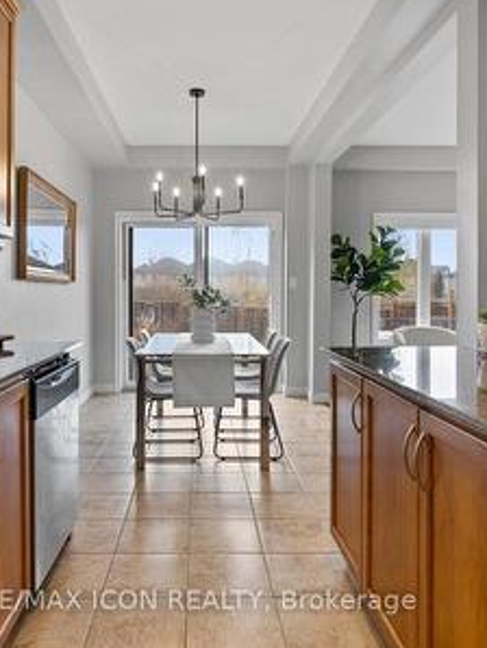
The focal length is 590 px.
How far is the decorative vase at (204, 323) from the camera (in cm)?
443.0
